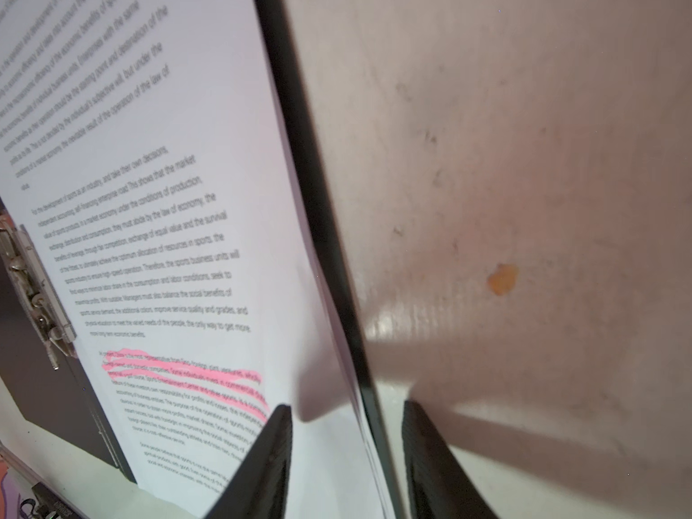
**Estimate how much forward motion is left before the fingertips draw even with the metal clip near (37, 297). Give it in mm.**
around 104 mm

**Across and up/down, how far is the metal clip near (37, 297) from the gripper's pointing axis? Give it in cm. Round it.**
left 20 cm; down 3 cm

